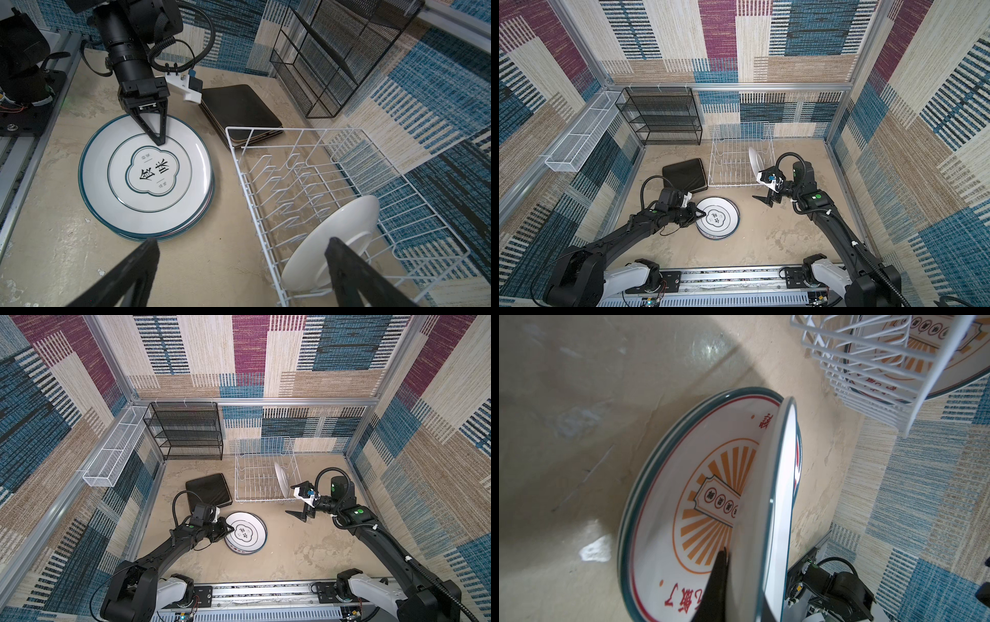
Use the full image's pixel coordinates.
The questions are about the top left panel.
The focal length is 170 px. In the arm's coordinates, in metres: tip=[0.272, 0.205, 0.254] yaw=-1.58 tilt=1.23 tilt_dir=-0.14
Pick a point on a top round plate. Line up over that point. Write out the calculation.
Top round plate: at (148, 172)
Spot straight below the gripper: (188, 296)
Gap right in the image ≈ -0.108 m
Gap up in the image ≈ 0.163 m
Image right, in the arm's axes = (cos(yaw), sin(yaw)) = (cos(-1.58), sin(-1.58)) = (-0.009, -1.000)
Image up, in the arm's axes = (-sin(yaw), cos(yaw)) = (1.000, -0.009)
Move = gap right × image right + gap up × image up = -0.108 × (-0.009, -1.000) + 0.163 × (1.000, -0.009) = (0.164, 0.107) m
Goal = tip + move = (0.272, 0.205) + (0.164, 0.107) = (0.436, 0.312) m
Distance to move = √(0.164² + 0.107²) = 0.196 m
Lined up before the move (within 0.02 m)? 0.196 ≥ 0.02, so no
